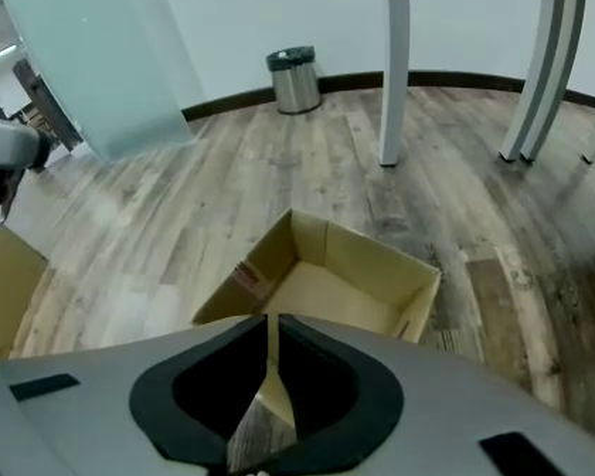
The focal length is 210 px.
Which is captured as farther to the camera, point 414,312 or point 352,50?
point 352,50

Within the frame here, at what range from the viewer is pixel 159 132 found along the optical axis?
3.254ft

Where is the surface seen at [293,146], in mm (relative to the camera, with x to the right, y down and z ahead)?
(-11, -365, 807)

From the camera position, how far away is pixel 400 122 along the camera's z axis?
0.522m

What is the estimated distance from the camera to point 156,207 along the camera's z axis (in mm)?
745

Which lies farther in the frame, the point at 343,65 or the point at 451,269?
the point at 343,65

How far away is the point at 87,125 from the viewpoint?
0.921m

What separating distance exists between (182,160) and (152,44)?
80.1 centimetres

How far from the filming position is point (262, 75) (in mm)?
999

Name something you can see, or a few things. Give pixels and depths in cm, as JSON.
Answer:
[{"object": "box", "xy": [417, 288], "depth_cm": 34.7}]

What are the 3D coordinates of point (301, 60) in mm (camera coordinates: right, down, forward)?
(29, -776, 752)

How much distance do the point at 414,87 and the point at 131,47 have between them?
1.530 m

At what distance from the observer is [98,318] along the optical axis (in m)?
0.505

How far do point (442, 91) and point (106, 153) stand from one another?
2.228 metres

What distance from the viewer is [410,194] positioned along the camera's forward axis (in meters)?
0.584

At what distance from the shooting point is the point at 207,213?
0.675 metres

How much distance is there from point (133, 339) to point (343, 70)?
4.863ft

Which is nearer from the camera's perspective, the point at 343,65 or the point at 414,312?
the point at 414,312
